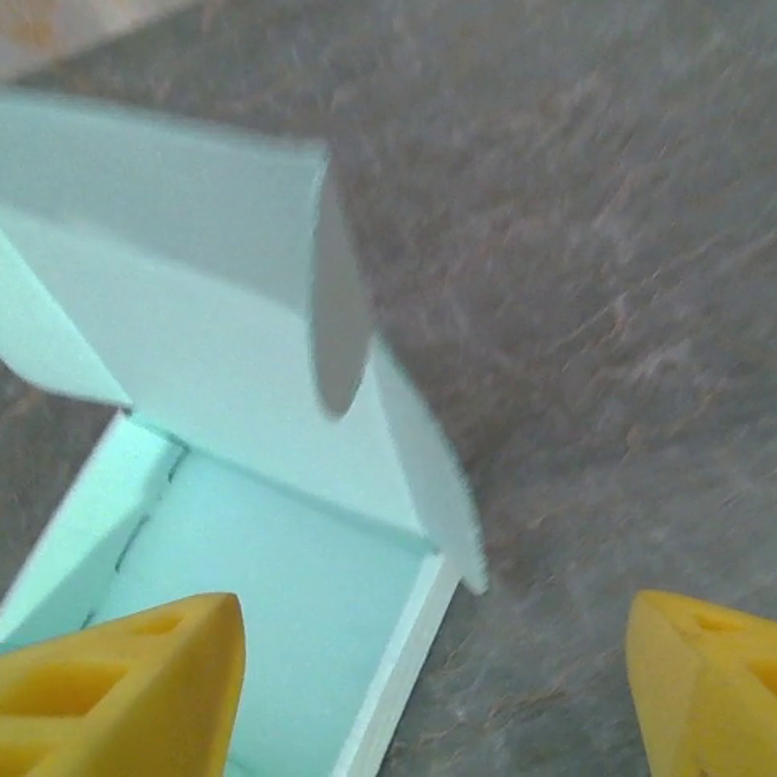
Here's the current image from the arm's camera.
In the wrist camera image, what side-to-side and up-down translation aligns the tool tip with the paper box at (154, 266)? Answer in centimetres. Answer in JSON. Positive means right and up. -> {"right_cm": -7.3, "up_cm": 2.8}
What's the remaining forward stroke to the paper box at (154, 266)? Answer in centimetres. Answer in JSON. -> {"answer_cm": 9.3}
